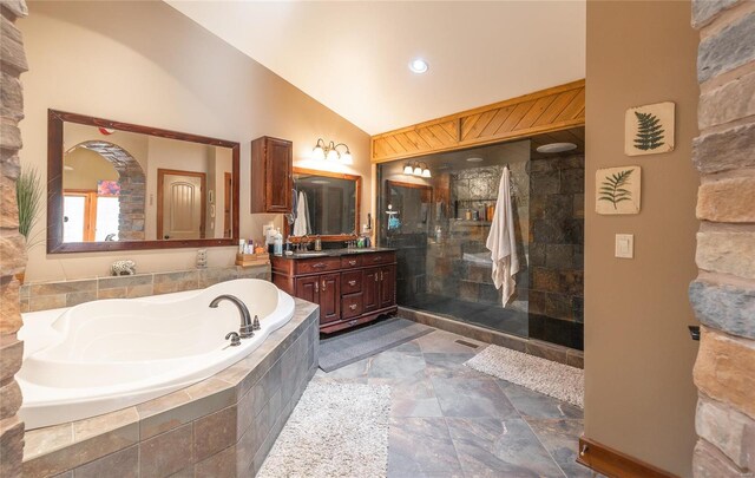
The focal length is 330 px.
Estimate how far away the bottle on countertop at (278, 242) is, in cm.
353.1
